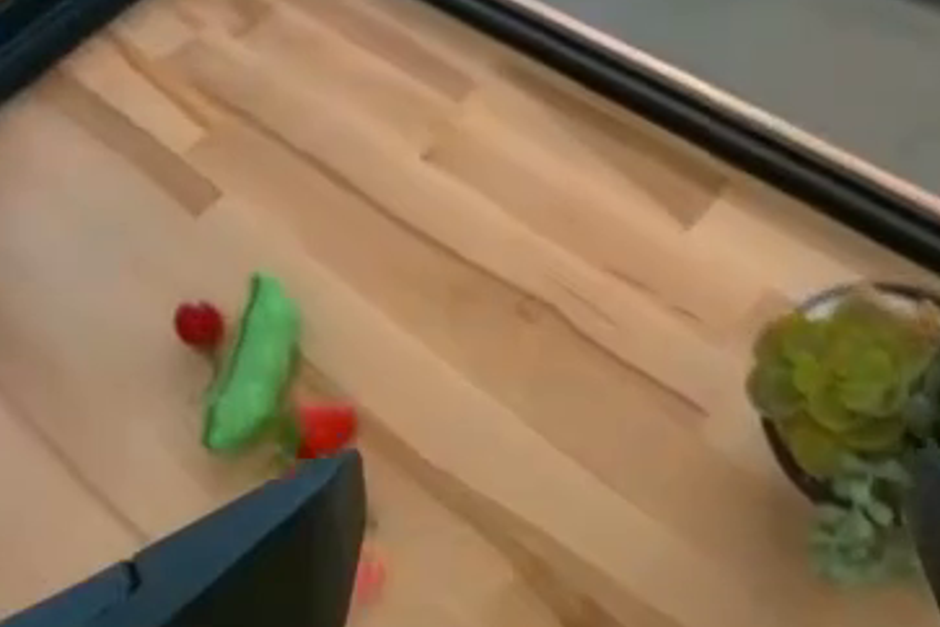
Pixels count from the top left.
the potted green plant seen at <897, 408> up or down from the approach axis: down
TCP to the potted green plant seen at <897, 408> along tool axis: 187 millimetres
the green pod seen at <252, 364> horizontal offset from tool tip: left 176 millimetres
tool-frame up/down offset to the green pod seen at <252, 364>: down 105 millimetres
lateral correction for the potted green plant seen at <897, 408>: right
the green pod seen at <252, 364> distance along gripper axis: 295 millimetres
